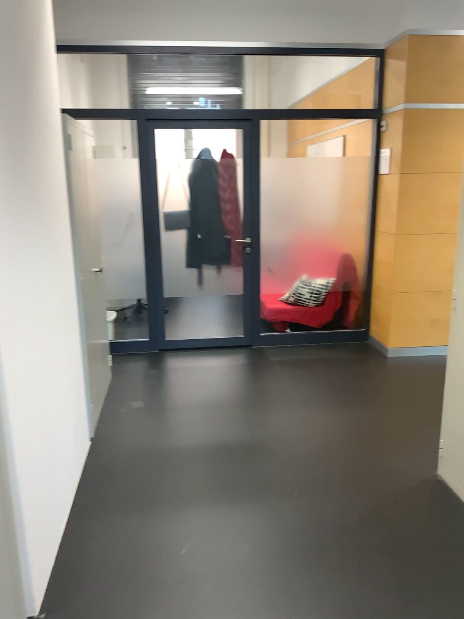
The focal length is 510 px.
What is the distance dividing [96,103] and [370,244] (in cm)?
276

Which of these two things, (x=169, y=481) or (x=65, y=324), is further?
(x=169, y=481)

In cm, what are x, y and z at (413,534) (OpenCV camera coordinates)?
(80, 102, 226)

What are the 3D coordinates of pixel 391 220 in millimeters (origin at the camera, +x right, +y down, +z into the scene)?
(1423, -732, 4555)

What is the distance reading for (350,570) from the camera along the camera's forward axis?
2.06 metres

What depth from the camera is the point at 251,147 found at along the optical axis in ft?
15.0

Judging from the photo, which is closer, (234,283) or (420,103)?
(420,103)

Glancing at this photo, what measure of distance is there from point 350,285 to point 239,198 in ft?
4.49

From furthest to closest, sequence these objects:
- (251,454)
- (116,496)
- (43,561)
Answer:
(251,454) > (116,496) > (43,561)

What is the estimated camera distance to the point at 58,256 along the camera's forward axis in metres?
2.40

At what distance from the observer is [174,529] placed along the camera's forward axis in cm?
231

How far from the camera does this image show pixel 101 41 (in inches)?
172

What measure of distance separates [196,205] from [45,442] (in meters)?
2.96

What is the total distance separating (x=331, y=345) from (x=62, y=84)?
3.26 metres

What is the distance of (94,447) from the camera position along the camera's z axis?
304 cm

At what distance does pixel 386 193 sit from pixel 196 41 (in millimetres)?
2104

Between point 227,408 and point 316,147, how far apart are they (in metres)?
2.53

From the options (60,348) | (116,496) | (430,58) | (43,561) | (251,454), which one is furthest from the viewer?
(430,58)

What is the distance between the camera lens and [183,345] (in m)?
4.86

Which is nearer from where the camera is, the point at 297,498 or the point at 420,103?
the point at 297,498

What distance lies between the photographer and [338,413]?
137 inches

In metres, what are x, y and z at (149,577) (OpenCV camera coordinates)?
(-0.32, 1.09, 2.03)

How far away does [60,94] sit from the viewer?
4.08 meters
